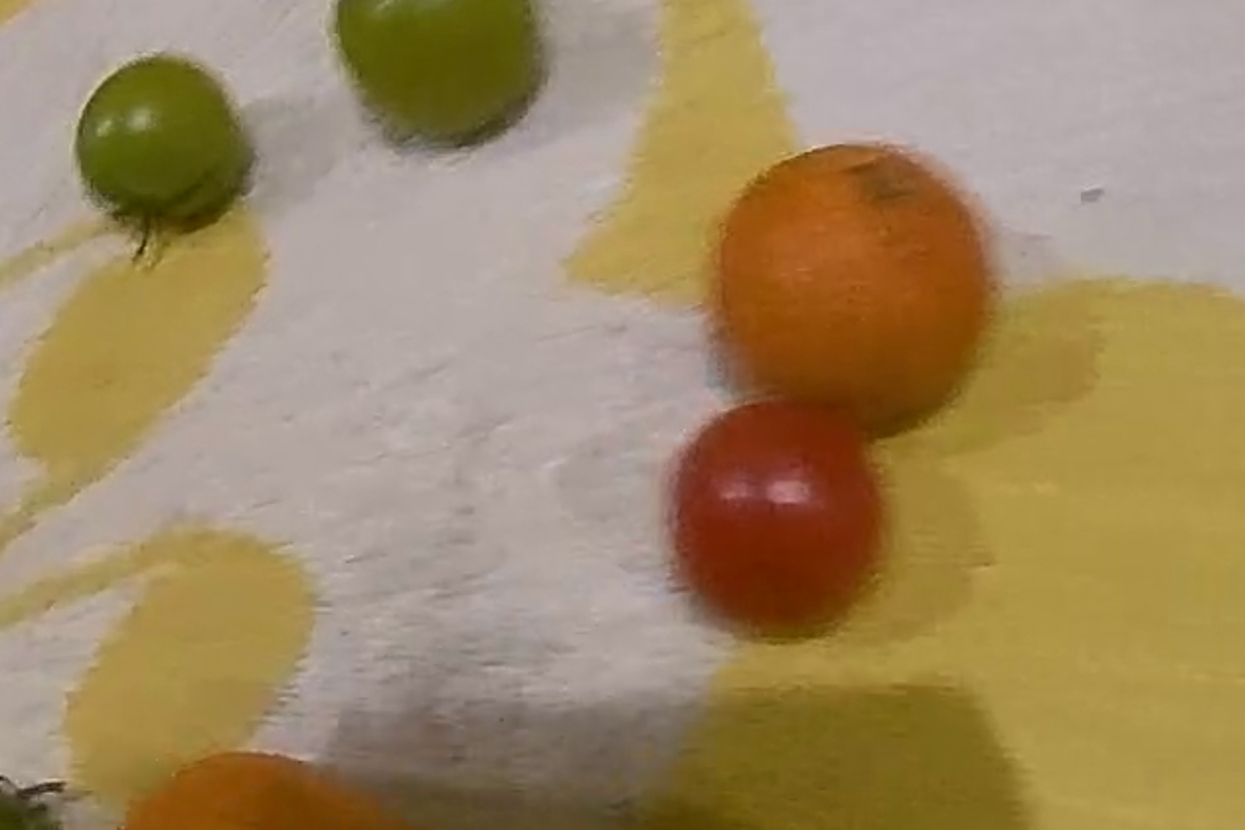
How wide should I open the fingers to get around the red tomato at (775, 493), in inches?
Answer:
I'd estimate 1.0 inches.
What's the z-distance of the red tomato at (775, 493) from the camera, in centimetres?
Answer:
Approximately 14.3 centimetres.
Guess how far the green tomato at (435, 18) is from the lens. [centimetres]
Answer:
Close to 17.8 centimetres.
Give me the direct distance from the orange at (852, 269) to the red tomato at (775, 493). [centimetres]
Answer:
Around 2.9 centimetres.
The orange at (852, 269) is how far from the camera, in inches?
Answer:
5.5 inches.
